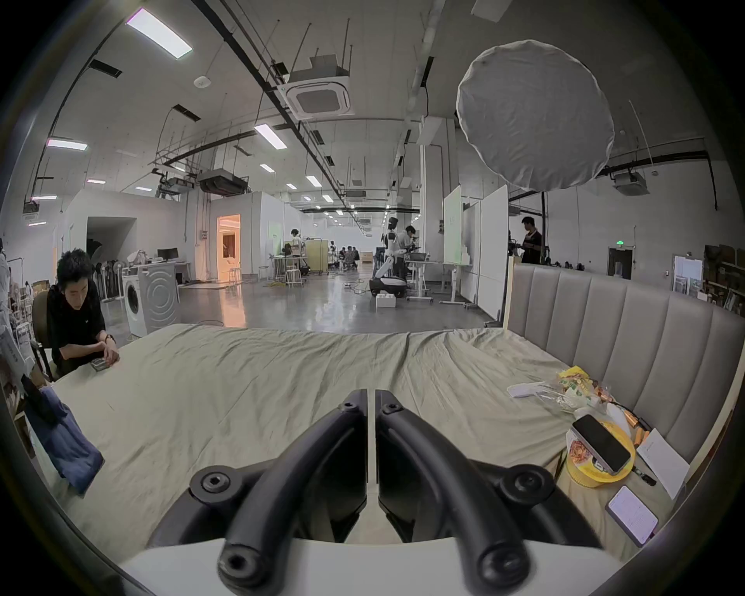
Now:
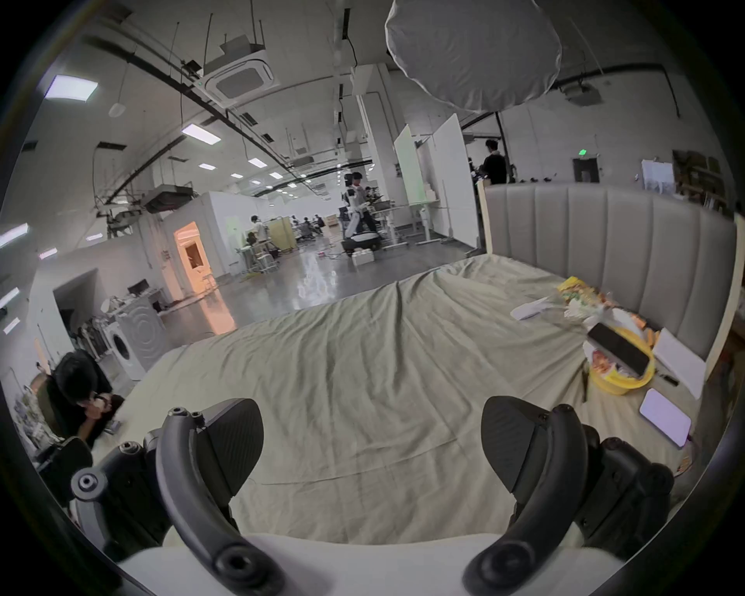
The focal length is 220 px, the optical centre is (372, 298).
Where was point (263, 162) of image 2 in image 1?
[319, 182]
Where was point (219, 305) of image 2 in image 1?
[236, 300]
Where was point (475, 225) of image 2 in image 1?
[501, 298]
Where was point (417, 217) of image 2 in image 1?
[447, 276]
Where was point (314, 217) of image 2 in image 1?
[351, 249]
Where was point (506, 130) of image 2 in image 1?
[549, 210]
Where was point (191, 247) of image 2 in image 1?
[229, 236]
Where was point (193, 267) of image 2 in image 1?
[225, 256]
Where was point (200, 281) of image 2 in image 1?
[227, 271]
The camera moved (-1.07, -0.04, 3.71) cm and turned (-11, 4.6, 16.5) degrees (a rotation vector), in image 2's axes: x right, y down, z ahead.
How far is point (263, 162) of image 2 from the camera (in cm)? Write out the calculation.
In image 1: (319, 182)
Lens distortion: too large to triangulate
Depth by eye ~ 588.6 cm
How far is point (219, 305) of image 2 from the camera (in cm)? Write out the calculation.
In image 1: (236, 300)
Lens distortion: too large to triangulate
Depth by eye ~ 381.4 cm
